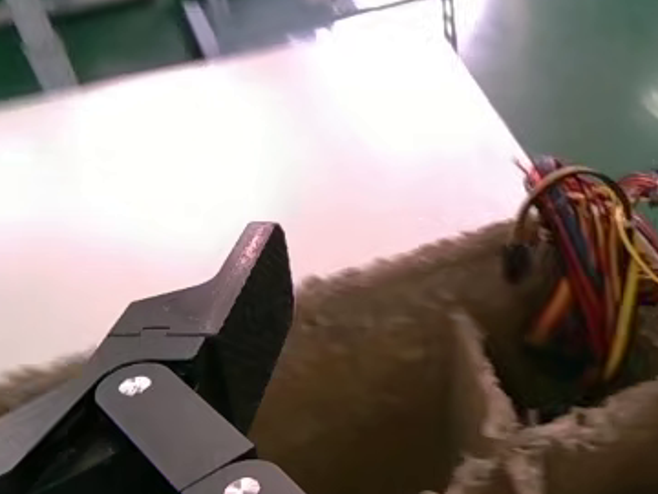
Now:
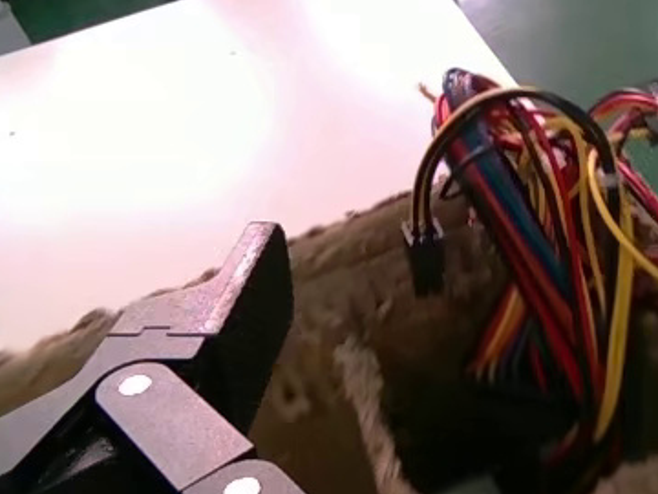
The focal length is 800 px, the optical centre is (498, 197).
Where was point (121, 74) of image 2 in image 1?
[192, 114]
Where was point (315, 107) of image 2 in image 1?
[358, 156]
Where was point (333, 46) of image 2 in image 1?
[373, 107]
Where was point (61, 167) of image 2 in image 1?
[144, 188]
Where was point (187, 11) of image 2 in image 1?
[247, 66]
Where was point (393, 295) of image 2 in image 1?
[486, 283]
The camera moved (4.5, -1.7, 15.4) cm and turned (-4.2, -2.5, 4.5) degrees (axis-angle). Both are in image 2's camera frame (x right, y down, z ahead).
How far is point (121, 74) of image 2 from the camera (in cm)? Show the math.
In image 1: (192, 114)
Lens distortion: small
With the camera's turn undone = (192, 114) rotated by (4.2, 2.5, -4.5) degrees = (221, 79)
Shift in x = 221 − 121 = 100 px
Pixels from centre = 221 − 498 = -277 px
Depth = (focal length × move right − pixels from centre × move ahead) ÷ shift = (800 × 4.5 − (-277) × 15.4) ÷ 100 = (3600 − (-4265.8)) ÷ 100 = 7865.8 ÷ 100 = 78.7 cm
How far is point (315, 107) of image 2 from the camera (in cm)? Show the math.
In image 1: (358, 156)
Lens distortion: small
With the camera's turn undone = (358, 156) rotated by (4.2, 2.5, -4.5) degrees = (388, 107)
Shift in x = 388 − 315 = 73 px
Pixels from centre = 388 − 498 = -110 px
Depth = (focal length × move right − pixels from centre × move ahead) ÷ shift = (800 × 4.5 − (-110) × 15.4) ÷ 73 = (3600 − (-1694)) ÷ 73 = 5294 ÷ 73 = 72.5 cm
